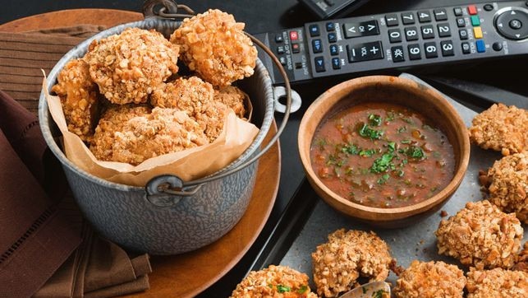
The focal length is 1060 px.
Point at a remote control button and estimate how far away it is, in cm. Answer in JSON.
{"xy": [365, 52], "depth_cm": 75.1}
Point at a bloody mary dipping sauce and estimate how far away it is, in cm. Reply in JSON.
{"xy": [381, 155], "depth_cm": 69.2}
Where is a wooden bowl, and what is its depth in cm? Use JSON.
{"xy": [397, 97], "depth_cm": 71.3}
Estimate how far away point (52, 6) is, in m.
0.823
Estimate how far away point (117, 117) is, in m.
0.623
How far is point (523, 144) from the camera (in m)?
0.705
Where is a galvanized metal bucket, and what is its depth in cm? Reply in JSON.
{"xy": [169, 195], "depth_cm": 59.0}
